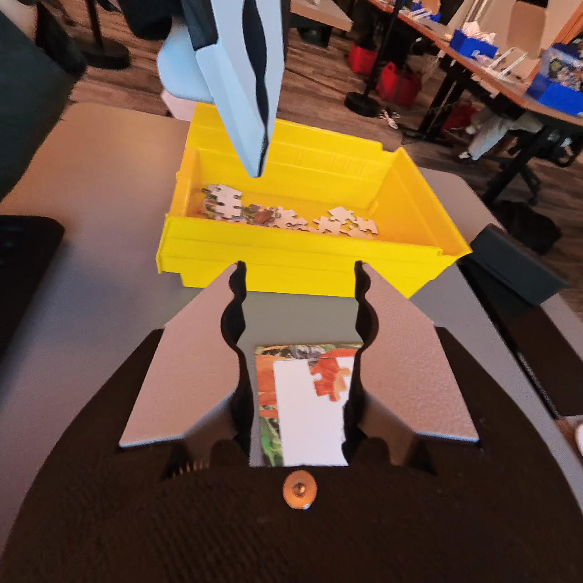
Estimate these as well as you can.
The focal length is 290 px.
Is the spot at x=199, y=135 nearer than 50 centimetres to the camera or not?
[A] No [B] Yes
B
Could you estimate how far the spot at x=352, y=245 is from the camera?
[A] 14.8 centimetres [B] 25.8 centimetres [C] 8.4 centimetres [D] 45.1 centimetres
B
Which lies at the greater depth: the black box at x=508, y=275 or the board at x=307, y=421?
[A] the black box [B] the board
A
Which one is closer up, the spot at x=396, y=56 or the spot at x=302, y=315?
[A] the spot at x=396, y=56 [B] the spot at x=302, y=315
B
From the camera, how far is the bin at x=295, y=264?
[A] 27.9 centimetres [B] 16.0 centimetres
A
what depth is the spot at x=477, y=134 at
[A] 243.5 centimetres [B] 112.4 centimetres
A
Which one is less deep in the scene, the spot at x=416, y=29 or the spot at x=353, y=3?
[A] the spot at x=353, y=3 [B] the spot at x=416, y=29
B
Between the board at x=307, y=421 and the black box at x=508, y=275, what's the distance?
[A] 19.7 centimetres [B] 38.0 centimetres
B
